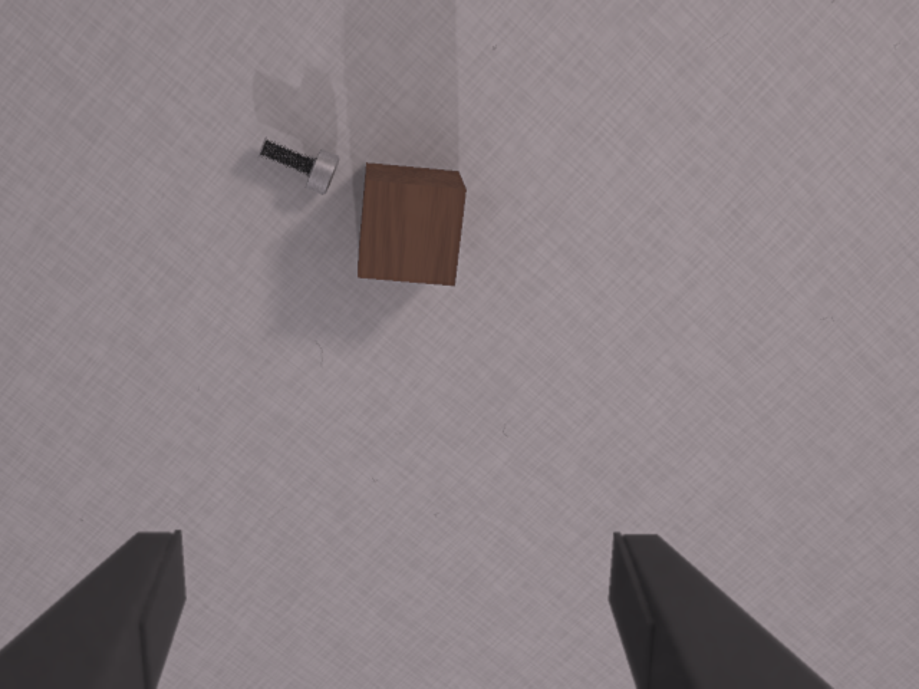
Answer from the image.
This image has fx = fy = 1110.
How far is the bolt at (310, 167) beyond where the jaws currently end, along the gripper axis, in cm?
Estimated 23.9 centimeters.
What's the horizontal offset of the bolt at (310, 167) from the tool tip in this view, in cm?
3.1 centimeters left to line up with the bolt at (310, 167).
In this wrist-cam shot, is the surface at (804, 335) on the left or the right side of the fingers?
Right, judging by the image.
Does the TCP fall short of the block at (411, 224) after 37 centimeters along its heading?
Nope.
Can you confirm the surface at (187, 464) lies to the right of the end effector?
Nope.
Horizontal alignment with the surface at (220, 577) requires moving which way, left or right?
Left!
